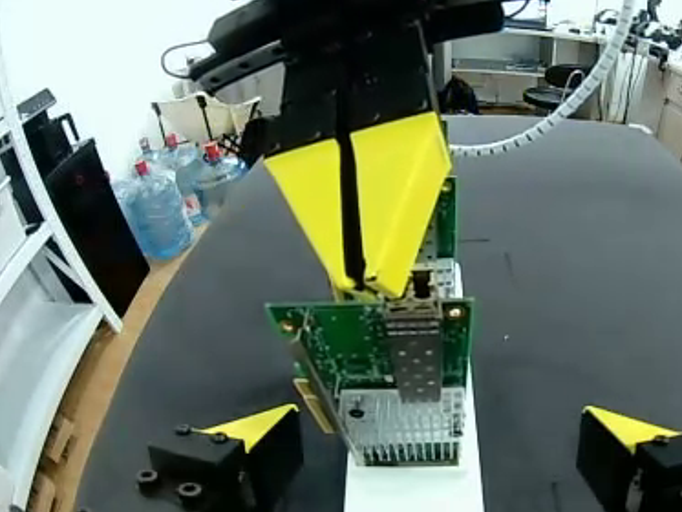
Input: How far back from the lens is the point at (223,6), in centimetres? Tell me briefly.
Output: Along the camera's viewing axis, the point at (223,6) is 267.6 centimetres out.
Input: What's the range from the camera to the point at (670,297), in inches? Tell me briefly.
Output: The point at (670,297) appears at a camera distance of 9.9 inches.
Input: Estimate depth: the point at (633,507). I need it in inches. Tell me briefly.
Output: The point at (633,507) is at a depth of 2.1 inches.
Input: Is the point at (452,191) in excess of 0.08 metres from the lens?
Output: yes
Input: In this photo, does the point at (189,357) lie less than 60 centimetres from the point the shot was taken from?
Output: yes
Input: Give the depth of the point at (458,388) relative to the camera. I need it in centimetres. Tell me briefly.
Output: The distance from the camera to the point at (458,388) is 13.2 centimetres.
